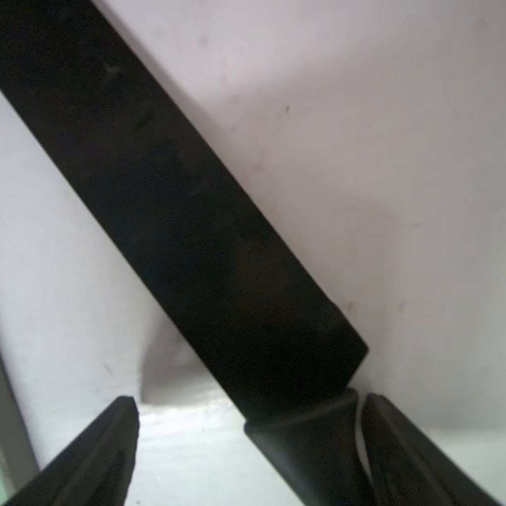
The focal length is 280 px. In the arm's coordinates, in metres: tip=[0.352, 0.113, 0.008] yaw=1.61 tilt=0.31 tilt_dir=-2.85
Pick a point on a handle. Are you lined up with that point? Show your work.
Handle: at (308, 441)
Going straight down, the gripper lands at: (248, 414)
Gap right in the picture ≈ 0.019 m
Gap up in the picture ≈ -0.001 m
Picture right, in the arm's axes = (cos(yaw), sin(yaw)) = (cos(1.61), sin(1.61)) = (-0.039, 0.999)
Picture up, in the arm's axes = (-sin(yaw), cos(yaw)) = (-0.999, -0.039)
Move = gap right × picture right + gap up × picture up = 0.019 × (-0.039, 0.999) + (-0.001) × (-0.999, -0.039) = (0.000, 0.019) m
Target = tip + move = (0.352, 0.113) + (0.000, 0.019) = (0.352, 0.132) m
Length of the move = √(0.000² + 0.019²) = 0.019 m
Lined up (within 0.02 m)? 0.019 < 0.02, so yes
